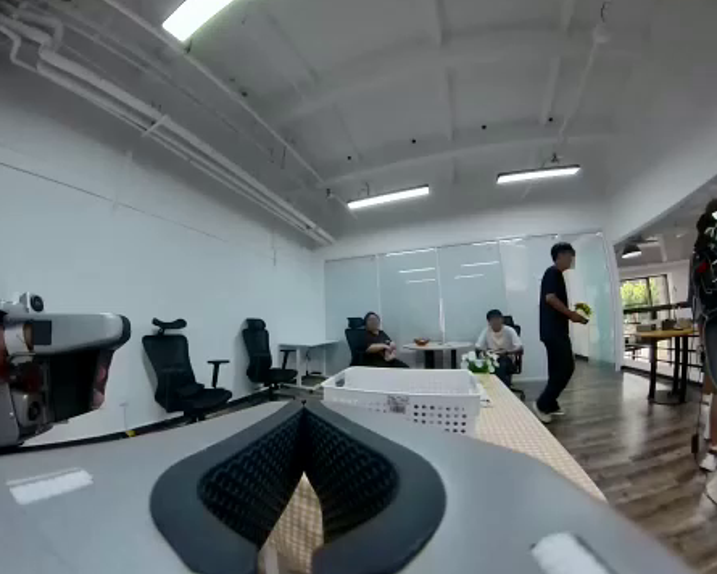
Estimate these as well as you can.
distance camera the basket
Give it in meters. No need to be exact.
Approximately 0.5 meters
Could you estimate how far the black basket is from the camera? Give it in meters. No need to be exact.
Not in the image
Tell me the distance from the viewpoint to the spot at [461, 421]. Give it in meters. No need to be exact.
Approximately 0.5 meters
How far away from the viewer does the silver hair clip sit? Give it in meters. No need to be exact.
Can't see any silver hair clip
